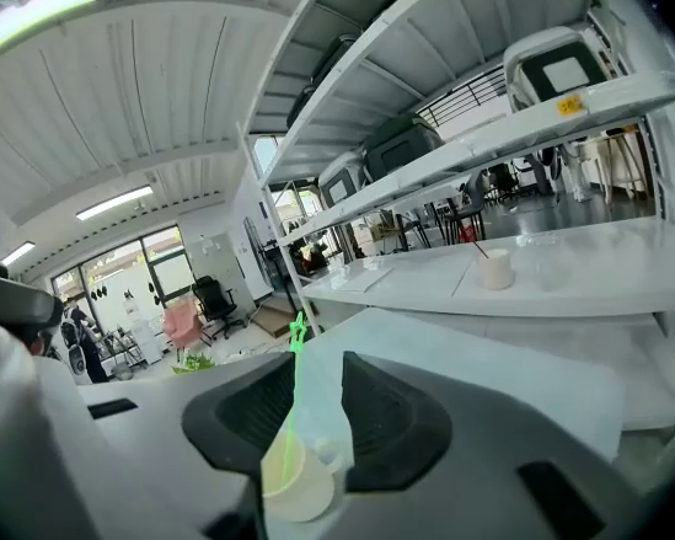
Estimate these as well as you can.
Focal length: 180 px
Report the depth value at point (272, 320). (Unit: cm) 255.8cm
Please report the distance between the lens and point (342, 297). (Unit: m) 0.912m
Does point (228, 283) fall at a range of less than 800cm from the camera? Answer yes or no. Yes
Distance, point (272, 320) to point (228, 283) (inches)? 60.3in
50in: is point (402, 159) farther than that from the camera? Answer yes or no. No
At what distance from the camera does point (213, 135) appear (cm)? 191.8cm
